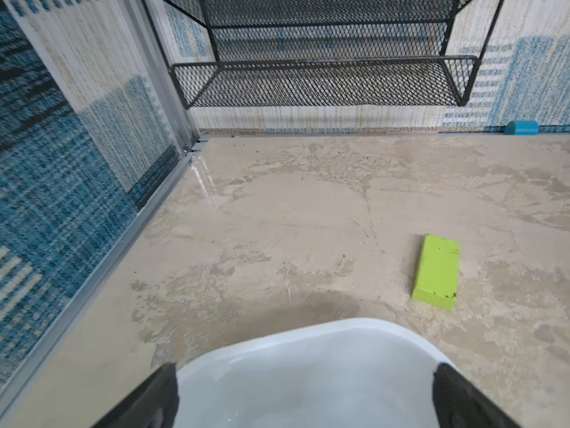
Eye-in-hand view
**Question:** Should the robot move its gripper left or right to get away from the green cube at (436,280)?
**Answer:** left

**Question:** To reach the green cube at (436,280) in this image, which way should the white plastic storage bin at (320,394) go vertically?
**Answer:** up

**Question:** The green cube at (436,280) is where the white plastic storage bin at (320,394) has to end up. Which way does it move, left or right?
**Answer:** right

